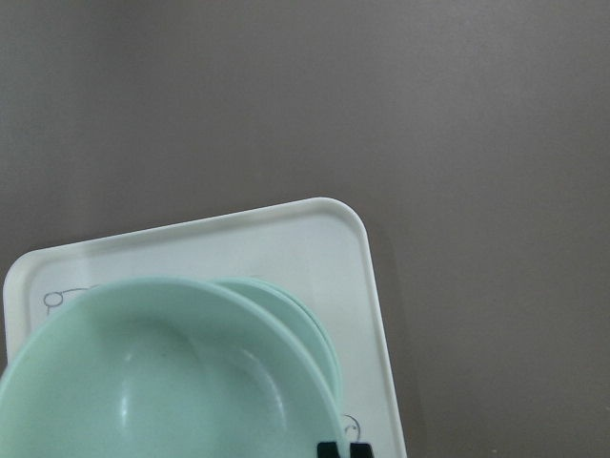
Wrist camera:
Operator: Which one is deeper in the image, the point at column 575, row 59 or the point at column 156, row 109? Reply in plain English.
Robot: Measured from the camera, the farther of the point at column 156, row 109 and the point at column 575, row 59 is the point at column 156, row 109.
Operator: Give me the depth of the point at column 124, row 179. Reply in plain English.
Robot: The estimated depth of the point at column 124, row 179 from the camera is 0.368m.
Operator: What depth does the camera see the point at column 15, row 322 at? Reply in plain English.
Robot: Seen from the camera, the point at column 15, row 322 lies at a depth of 0.367m.
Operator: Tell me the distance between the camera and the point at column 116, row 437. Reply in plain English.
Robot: The point at column 116, row 437 is at a depth of 0.197m.
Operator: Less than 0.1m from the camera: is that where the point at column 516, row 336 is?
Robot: No.
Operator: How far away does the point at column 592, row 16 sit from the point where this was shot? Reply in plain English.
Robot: The distance between the lens and the point at column 592, row 16 is 0.313m.
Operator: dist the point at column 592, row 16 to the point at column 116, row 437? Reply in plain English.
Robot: The actual distance between the point at column 592, row 16 and the point at column 116, row 437 is close to 0.397m.
